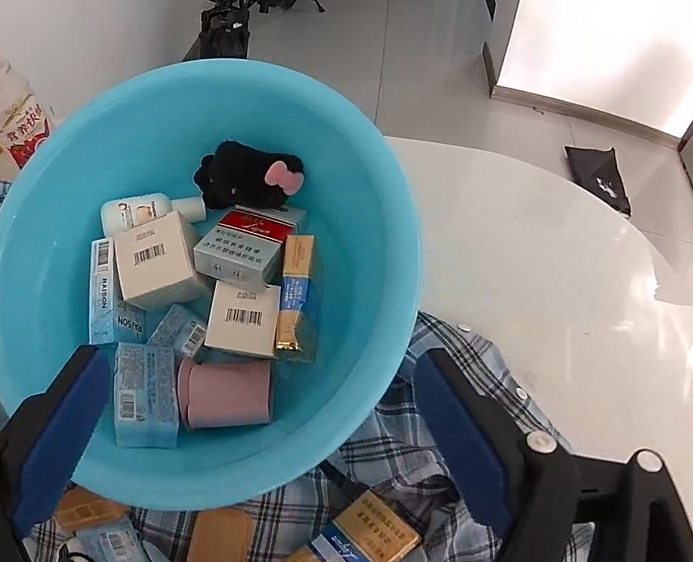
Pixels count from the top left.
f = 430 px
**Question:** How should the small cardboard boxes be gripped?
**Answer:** Grip them gently on opposite flat sides so the cardboard isn't crushed.

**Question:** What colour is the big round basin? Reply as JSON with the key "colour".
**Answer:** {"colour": "light blue"}

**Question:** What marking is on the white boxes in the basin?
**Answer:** They have black barcodes printed on them.

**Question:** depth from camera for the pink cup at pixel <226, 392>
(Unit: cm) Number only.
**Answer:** 27.6

